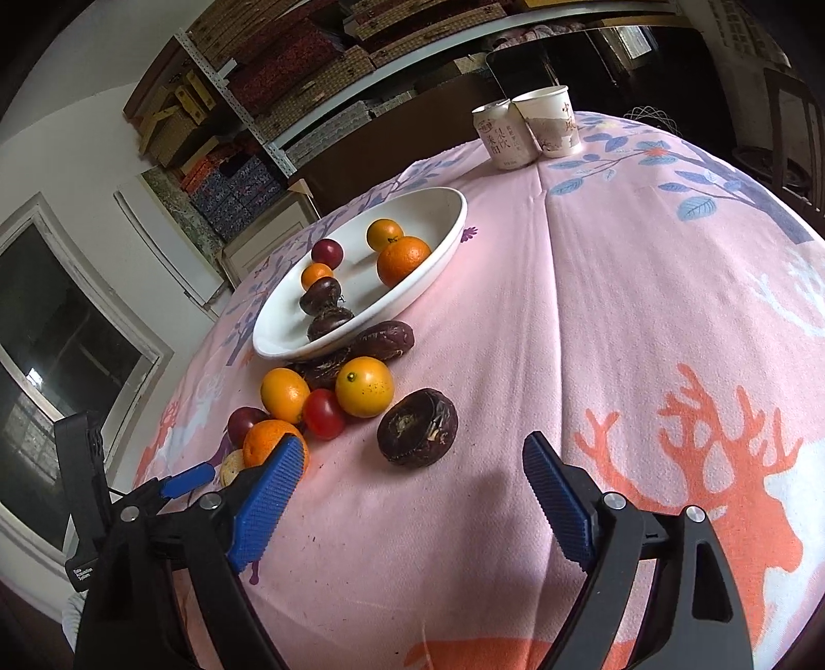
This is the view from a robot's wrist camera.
| closer one (the big orange near (405, 254), the white oval plate near (433, 215)) | big orange |
| breadth of the wrinkled dark fruit near (416, 431) (centimeters) | 4.2 |
| the wrinkled dark fruit near (416, 431) camera range (centimeters) | 14.7 |
